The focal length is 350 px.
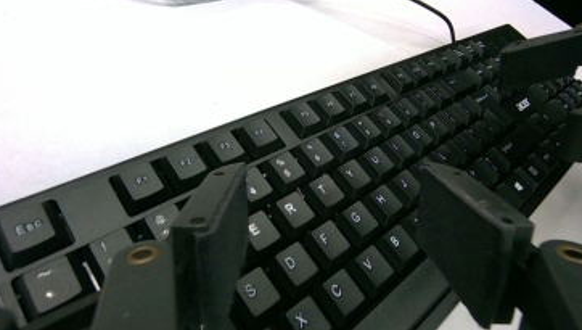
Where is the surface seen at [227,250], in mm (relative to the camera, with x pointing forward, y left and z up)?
(84, 15, -20)

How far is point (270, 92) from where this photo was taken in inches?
8.62

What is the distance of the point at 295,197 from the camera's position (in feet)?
0.503

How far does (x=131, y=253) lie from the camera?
6.7 centimetres

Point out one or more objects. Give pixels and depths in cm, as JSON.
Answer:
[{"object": "letter keys", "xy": [319, 237], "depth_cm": 14.5}]

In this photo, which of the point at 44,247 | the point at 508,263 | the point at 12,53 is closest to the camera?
the point at 508,263

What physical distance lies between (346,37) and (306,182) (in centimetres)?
16.5

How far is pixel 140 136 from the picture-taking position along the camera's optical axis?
0.577 feet

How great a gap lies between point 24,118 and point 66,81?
0.096 ft

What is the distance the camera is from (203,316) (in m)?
0.073

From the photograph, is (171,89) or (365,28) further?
(365,28)

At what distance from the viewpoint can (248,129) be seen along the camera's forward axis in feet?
0.547

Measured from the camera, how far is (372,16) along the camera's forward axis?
0.311 metres

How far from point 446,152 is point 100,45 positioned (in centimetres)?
20.9

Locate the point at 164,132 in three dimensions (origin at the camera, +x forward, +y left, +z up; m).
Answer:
(0.181, 0.064, 0.016)

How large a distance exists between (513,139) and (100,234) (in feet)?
0.798

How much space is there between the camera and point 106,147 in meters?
0.168
